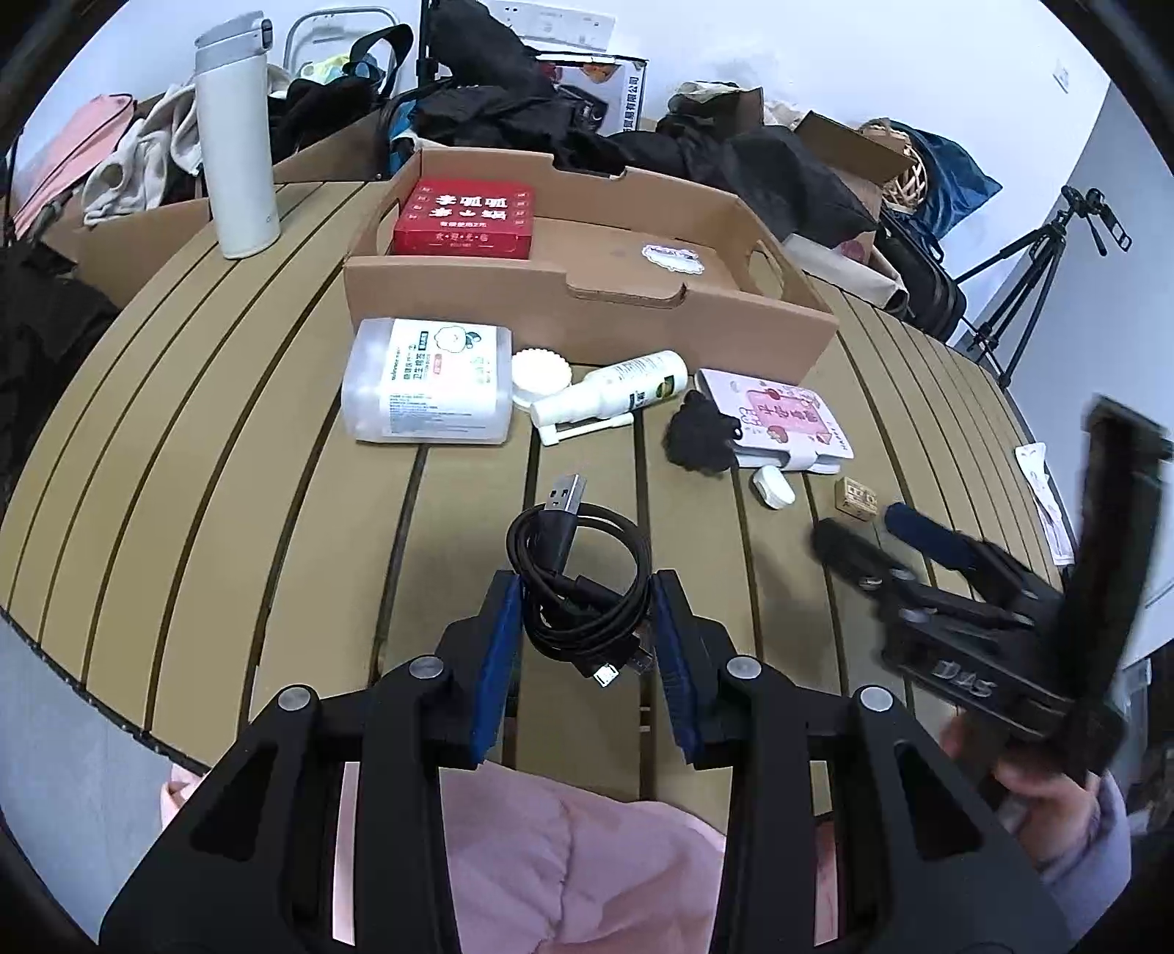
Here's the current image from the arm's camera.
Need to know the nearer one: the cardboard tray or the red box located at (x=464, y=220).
The cardboard tray.
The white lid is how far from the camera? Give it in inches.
9.8 inches.
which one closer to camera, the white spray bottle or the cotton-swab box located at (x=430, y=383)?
The cotton-swab box.
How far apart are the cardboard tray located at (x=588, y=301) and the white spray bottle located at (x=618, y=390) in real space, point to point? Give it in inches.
2.1 inches.
